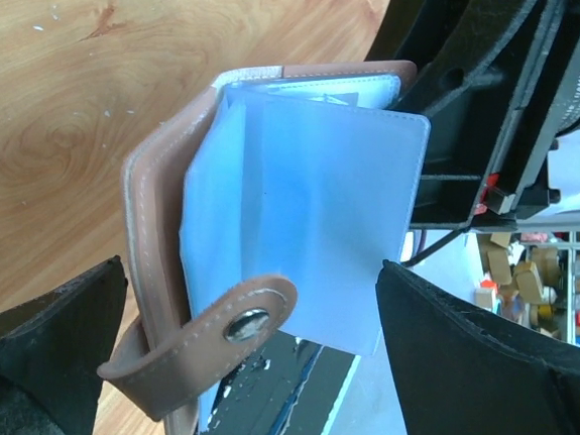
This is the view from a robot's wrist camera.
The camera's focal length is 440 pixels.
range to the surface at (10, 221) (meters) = 0.166
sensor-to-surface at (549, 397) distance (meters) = 0.067
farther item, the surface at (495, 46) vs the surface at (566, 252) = surface at (566, 252)
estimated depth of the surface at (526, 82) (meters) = 0.155
